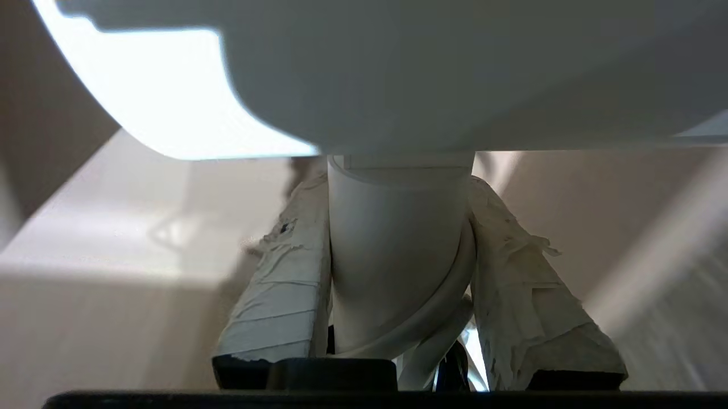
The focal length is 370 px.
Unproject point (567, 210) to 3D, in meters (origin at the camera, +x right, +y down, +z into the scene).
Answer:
(0.185, 0.005, 0.338)

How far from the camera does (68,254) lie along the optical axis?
0.262m

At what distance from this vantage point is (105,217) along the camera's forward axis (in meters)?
0.239

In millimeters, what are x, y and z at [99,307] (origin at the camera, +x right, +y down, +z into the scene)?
(-199, 76, 272)

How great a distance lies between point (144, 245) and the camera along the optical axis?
26.7 centimetres

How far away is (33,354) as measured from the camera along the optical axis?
0.239 metres

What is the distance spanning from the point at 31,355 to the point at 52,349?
10mm

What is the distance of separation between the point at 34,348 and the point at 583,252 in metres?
0.420

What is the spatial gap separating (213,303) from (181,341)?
3.5 cm

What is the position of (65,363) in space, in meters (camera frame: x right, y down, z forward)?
(-0.198, 0.104, 0.240)

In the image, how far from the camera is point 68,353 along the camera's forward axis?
0.244 meters

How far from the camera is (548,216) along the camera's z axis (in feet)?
1.188

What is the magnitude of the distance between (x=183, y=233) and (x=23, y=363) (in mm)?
123

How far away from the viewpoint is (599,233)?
0.304m

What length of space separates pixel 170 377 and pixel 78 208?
0.418 ft

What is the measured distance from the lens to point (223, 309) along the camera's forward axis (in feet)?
0.973

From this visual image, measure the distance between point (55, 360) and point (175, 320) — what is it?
7.2cm

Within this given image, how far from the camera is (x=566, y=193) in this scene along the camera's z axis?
341 mm
